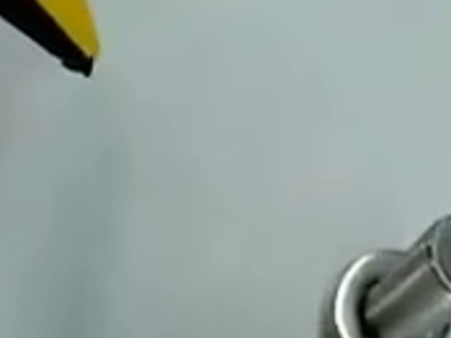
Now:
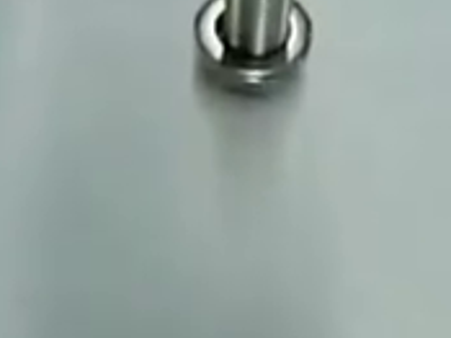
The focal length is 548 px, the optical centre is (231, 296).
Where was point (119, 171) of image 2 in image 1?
out of view
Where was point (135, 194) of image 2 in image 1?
out of view
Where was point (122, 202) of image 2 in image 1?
out of view
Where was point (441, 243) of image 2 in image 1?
out of view
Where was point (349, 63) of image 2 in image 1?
out of view
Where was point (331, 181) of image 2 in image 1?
out of view
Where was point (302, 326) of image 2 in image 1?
out of view
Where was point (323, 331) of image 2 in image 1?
out of view
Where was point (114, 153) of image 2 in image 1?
out of view
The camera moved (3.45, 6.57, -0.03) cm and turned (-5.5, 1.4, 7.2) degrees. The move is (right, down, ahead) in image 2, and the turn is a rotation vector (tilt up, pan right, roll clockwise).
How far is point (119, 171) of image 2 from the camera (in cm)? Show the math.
Match in image 1: out of view, so can't triangulate
Depth ≈ 16.2 cm
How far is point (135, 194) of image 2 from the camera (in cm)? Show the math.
Match in image 1: out of view, so can't triangulate
Depth ≈ 16.0 cm
